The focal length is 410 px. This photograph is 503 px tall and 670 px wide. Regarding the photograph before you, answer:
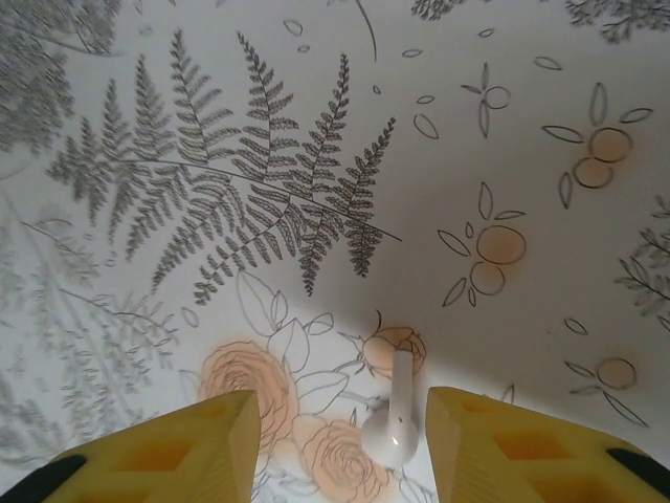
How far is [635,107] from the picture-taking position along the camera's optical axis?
0.339 feet

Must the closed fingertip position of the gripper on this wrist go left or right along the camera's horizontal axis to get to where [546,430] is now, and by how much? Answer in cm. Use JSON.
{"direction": "right", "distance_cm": 3.5}

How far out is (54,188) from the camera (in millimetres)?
182

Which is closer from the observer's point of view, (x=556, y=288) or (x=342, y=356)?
(x=556, y=288)

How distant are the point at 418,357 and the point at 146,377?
108 millimetres

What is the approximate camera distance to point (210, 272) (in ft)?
0.492

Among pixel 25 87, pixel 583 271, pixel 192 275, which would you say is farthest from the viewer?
pixel 25 87

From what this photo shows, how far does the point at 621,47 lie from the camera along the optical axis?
0.344ft

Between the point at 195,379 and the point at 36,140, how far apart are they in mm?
137

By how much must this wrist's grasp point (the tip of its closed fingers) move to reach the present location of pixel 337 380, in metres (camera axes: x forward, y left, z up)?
(0.038, 0.001, -0.006)

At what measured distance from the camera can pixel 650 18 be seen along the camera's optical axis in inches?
4.04

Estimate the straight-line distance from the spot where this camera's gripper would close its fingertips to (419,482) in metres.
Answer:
0.049

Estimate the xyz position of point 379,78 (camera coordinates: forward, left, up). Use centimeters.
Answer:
(12.8, -1.3, 5.4)

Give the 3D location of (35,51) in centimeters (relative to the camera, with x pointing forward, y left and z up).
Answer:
(18.9, 14.2, 9.3)

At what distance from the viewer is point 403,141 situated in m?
0.125

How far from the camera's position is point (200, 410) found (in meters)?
0.080

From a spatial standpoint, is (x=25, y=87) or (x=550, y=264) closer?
(x=550, y=264)

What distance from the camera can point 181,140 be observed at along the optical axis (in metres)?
0.156

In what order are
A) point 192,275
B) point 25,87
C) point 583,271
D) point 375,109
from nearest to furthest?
point 583,271 < point 375,109 < point 192,275 < point 25,87

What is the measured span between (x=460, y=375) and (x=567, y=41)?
0.097m

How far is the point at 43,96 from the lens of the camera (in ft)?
0.611

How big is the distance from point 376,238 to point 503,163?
42 mm

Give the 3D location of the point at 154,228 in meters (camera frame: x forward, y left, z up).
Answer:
(0.160, 0.072, 0.009)

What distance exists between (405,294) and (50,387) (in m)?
0.166

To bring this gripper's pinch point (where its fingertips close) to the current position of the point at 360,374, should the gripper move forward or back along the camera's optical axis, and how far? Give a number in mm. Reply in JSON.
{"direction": "forward", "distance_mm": 35}

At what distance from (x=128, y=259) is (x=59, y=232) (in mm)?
44

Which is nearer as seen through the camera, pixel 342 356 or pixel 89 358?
pixel 342 356
